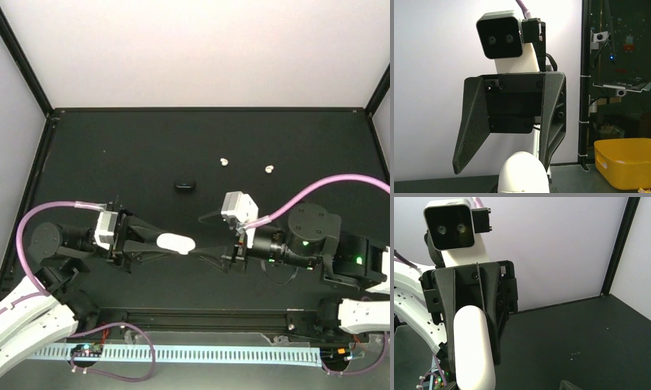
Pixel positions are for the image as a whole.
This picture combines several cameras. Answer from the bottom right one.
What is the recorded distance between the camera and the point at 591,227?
75.2 centimetres

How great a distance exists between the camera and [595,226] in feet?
2.480

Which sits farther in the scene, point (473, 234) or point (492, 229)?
point (492, 229)

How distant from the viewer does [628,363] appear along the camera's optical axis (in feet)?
1.858

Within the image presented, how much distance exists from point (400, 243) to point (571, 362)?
26.52 inches

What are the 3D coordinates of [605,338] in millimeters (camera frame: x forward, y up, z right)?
(659, -162, 299)

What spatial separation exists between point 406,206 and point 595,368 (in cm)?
75.5

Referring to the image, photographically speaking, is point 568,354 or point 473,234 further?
point 568,354

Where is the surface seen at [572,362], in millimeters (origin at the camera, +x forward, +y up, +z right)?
(563, -217, 155)

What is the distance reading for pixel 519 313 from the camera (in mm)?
765

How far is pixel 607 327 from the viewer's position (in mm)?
707

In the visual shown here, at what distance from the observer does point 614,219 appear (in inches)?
30.42

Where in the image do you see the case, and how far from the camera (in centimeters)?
(473,350), 10.6 centimeters

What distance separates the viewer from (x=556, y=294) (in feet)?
2.858

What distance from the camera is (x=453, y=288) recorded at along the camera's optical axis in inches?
5.98

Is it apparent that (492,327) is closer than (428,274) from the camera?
Yes

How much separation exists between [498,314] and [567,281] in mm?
725

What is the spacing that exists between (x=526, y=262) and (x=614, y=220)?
420mm
